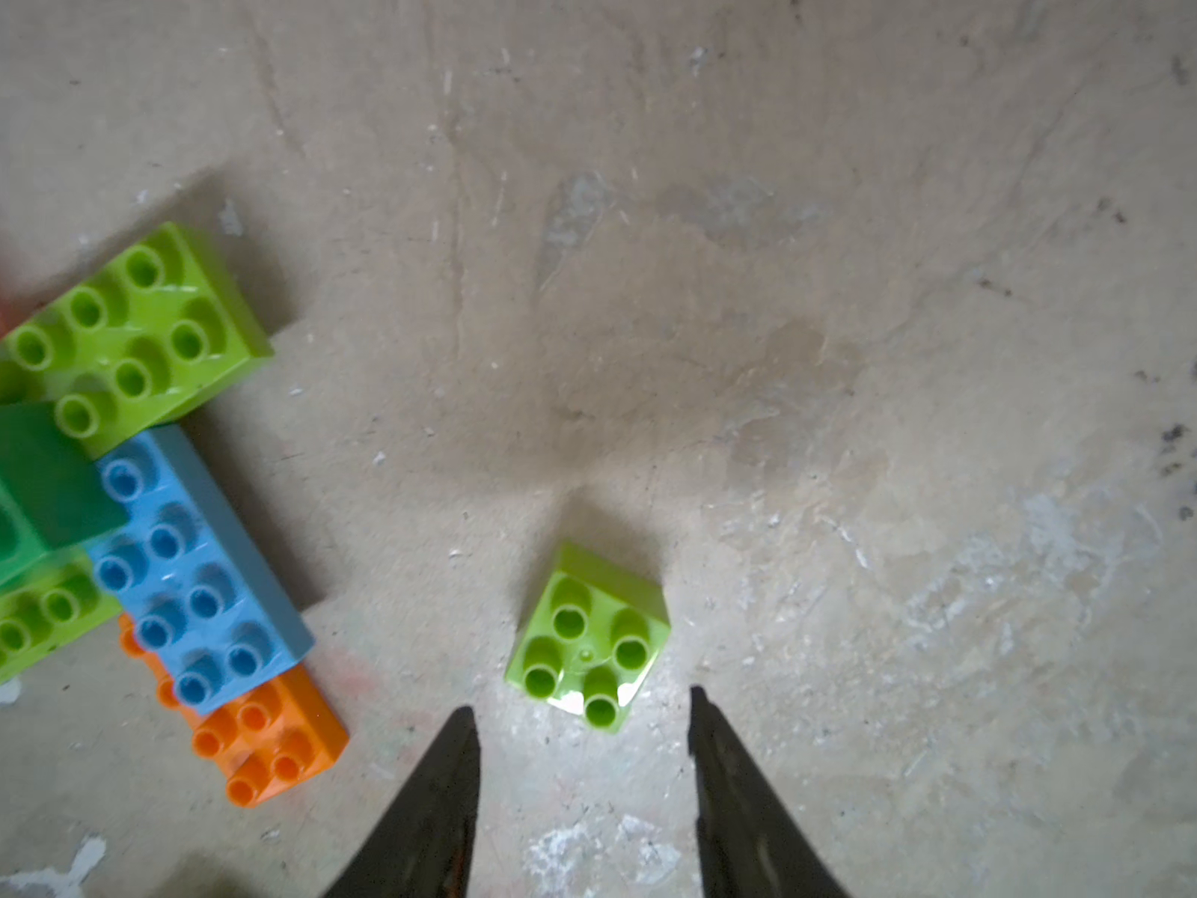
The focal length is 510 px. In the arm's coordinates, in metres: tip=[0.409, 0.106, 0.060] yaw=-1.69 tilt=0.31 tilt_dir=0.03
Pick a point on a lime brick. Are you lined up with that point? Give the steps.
Lime brick: at (596, 631)
Going straight down, the gripper lands at: (589, 652)
Gap right in the picture ≈ 0.001 m
Gap up in the picture ≈ 0.005 m
Picture right, in the arm's axes = (cos(yaw), sin(yaw)) = (cos(-1.69), sin(-1.69)) = (-0.119, -0.993)
Picture up, in the arm's axes = (-sin(yaw), cos(yaw)) = (0.993, -0.119)
Move = gap right × picture right + gap up × picture up = 0.001 × (-0.119, -0.993) + 0.005 × (0.993, -0.119) = (0.005, -0.002) m
Target = tip + move = (0.409, 0.106) + (0.005, -0.002) = (0.414, 0.104) m
Distance to move = √(0.005² + (-0.002)²) = 0.005 m
Lined up (within 0.02 m)? 0.005 < 0.02, so yes
